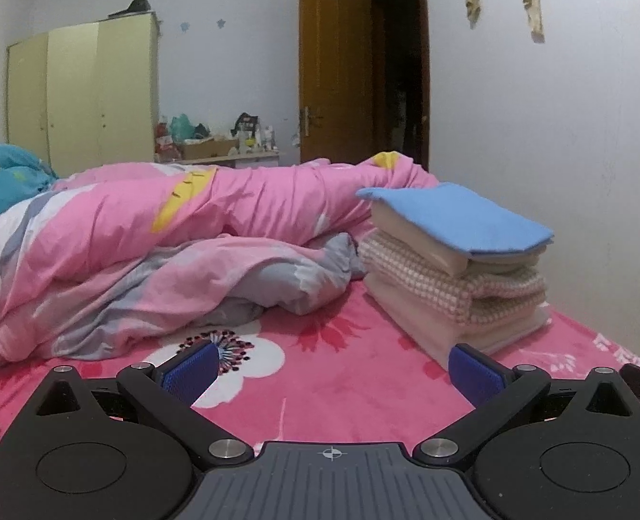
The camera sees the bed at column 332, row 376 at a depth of 19.8 in.
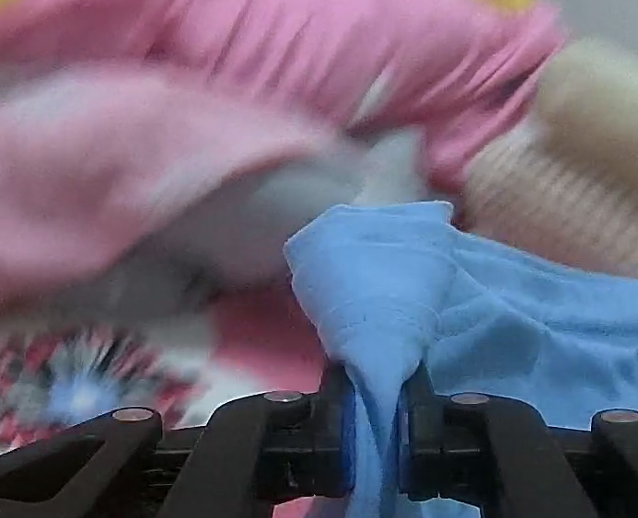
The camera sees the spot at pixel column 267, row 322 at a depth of 18.8 in.
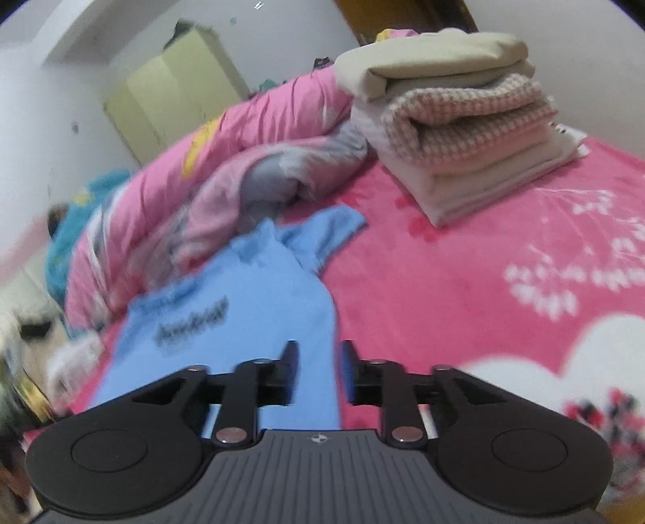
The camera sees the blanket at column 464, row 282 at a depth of 9.6 in.
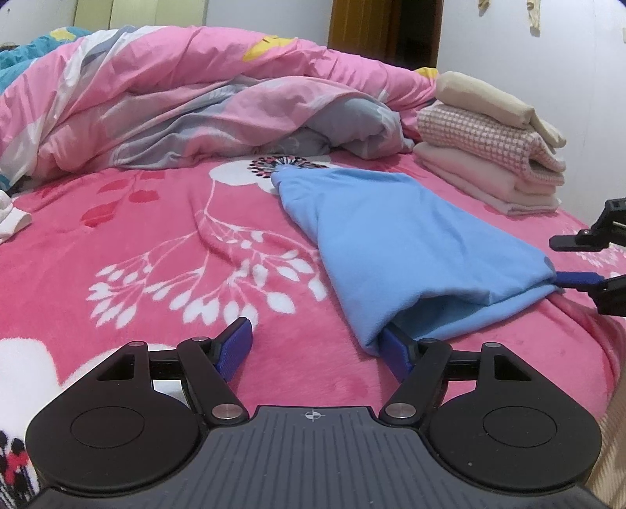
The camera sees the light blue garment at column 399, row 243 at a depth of 7.9 in.
